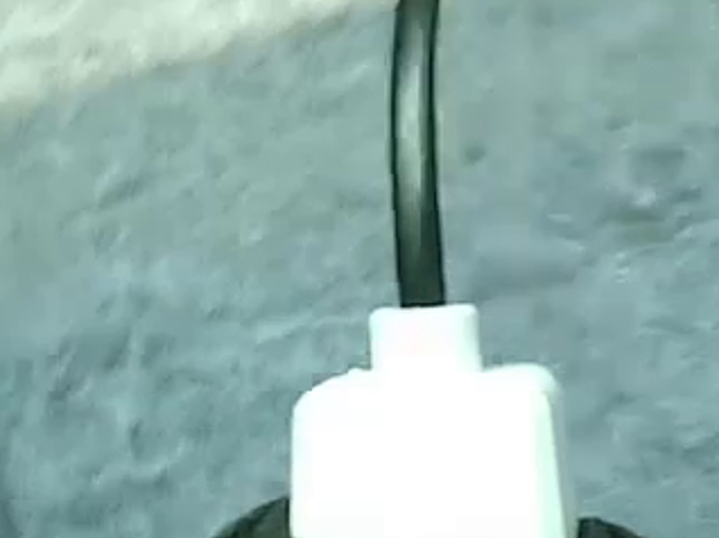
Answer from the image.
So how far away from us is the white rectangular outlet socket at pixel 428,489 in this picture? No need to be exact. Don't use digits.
four inches
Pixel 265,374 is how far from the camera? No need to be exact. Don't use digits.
nine inches
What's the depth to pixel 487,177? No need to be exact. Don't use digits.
eight inches
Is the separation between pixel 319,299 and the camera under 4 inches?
no
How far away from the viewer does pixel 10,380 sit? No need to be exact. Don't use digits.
nine inches
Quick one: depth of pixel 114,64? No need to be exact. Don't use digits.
nine inches
